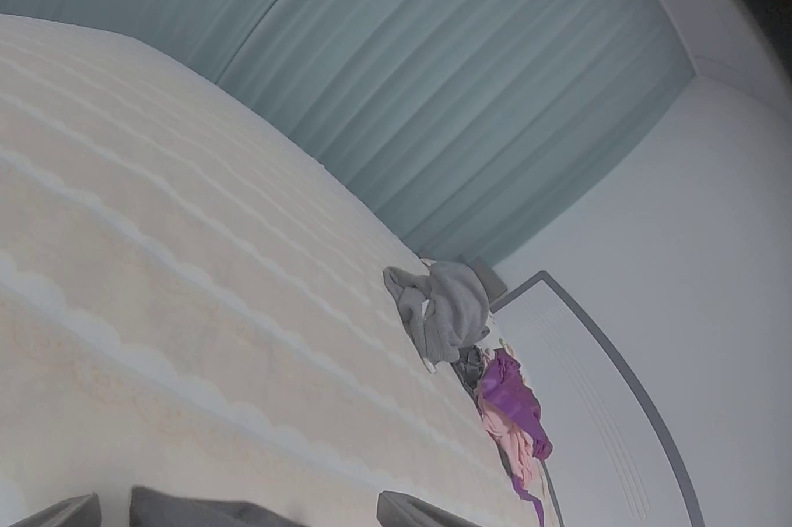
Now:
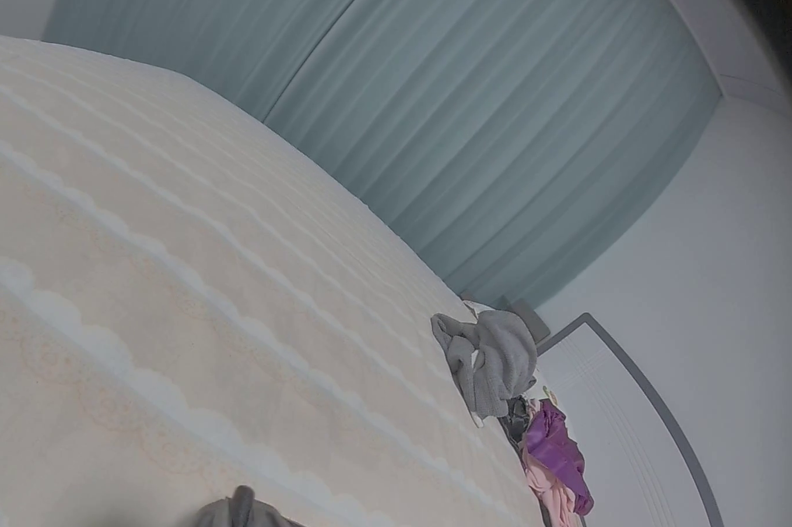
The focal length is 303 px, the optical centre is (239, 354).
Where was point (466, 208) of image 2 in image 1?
[424, 168]
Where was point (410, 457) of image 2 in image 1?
[356, 395]
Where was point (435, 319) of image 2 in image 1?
[387, 271]
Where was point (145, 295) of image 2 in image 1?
[79, 243]
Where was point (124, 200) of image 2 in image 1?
[61, 158]
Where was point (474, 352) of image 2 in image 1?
[425, 301]
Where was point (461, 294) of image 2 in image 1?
[418, 252]
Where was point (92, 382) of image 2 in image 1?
[27, 322]
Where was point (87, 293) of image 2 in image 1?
[22, 243]
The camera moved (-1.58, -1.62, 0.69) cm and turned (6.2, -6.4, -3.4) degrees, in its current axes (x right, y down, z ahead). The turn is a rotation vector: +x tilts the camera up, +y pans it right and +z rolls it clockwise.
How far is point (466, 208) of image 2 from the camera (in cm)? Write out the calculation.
Match in image 1: (424, 168)
Lens distortion: too large to triangulate
Depth ≈ 112.4 cm
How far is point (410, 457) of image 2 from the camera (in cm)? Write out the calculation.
Match in image 1: (356, 395)
Lens distortion: too large to triangulate
Depth ≈ 19.9 cm
